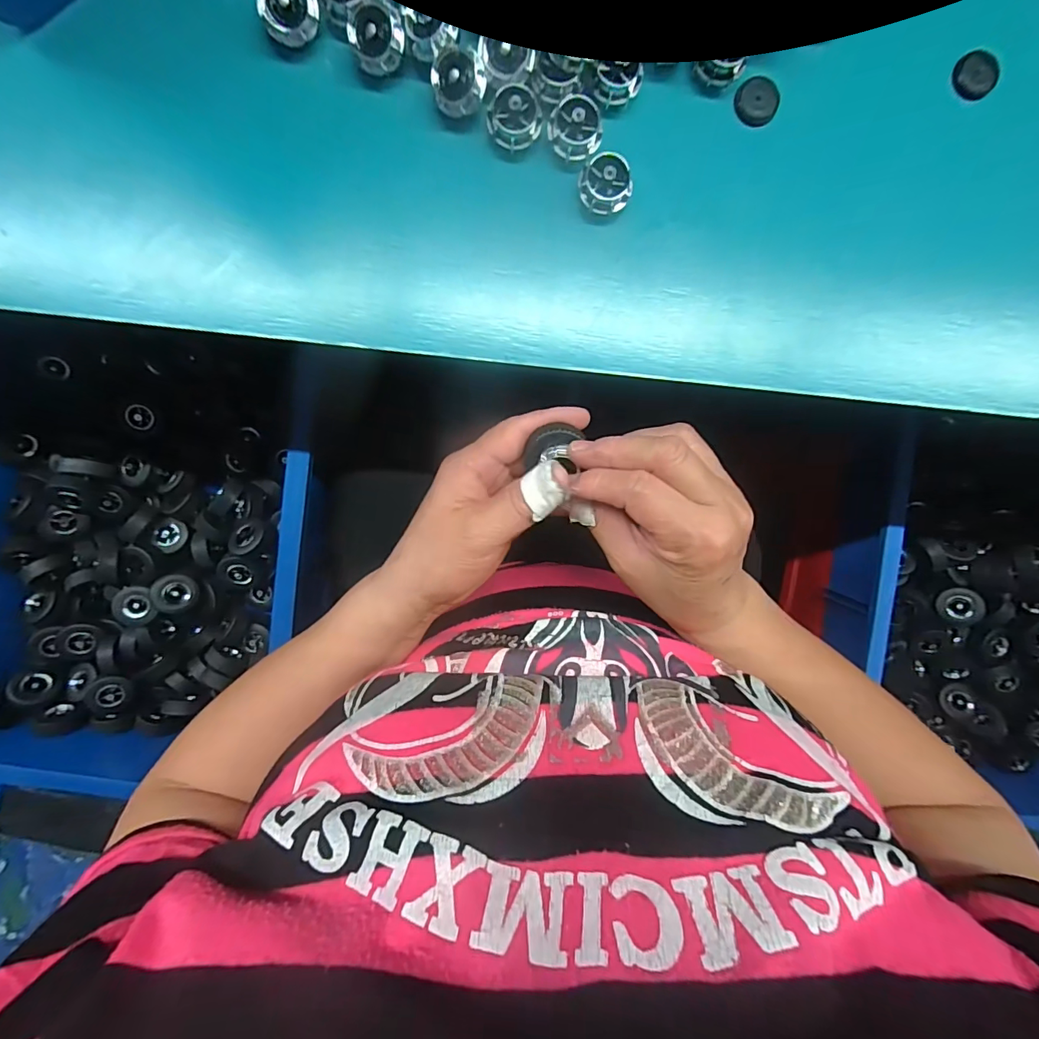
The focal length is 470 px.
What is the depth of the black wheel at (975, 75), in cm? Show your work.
Edge pixels: (975, 50), (975, 101)
Physical size ≈ 2.6 cm
Size in the image = 101 - 50 = 51 px
Distance from the camera = focal length * physical size / size in the image = 470 * 2.6 / 51 = 24.0 cm
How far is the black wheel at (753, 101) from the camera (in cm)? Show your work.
Edge pixels: (756, 75), (756, 128)
Physical size ≈ 2.6 cm
Size in the image = 128 - 75 = 53 px
Distance from the camera = focal length * physical size / size in the image = 470 * 2.6 / 53 = 23.1 cm
